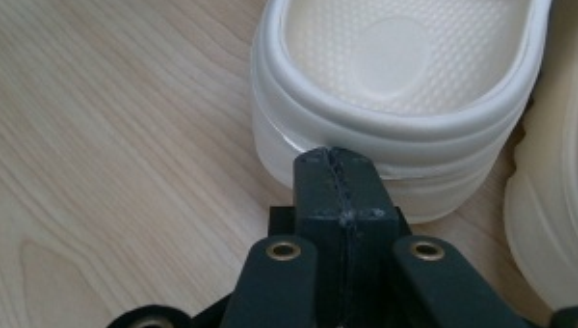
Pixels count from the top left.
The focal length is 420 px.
measured distance pixel x=561, y=143 to pixel x=139, y=267 (centimetres): 14.7
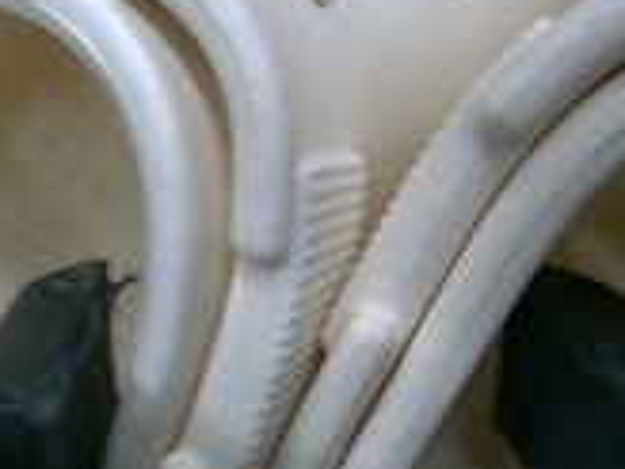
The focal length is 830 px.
measured distance pixel x=169, y=1 to pixel x=100, y=459 (centimetres): 4.5
